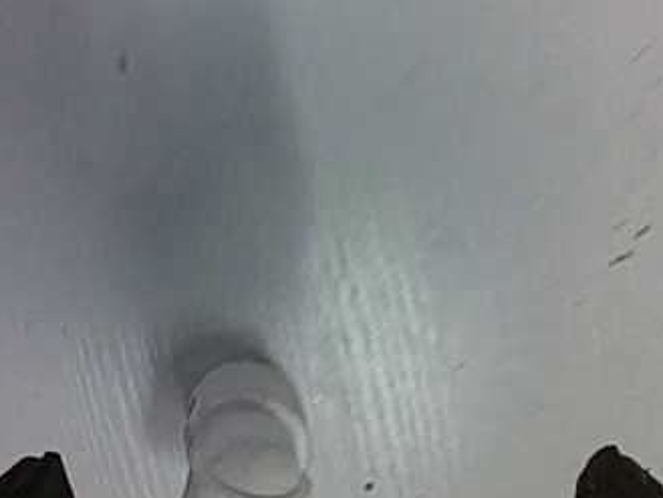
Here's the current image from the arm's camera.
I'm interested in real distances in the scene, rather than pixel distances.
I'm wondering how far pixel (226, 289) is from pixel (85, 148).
about 6.2 centimetres
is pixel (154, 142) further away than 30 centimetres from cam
no
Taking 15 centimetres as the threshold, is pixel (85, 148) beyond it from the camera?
yes
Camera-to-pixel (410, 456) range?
about 23.4 centimetres
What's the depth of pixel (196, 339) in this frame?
about 21.6 centimetres
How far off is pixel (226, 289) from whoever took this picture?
about 21.4 centimetres
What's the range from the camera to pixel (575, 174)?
about 22.5 centimetres
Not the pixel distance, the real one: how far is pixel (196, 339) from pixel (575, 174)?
about 13.8 centimetres
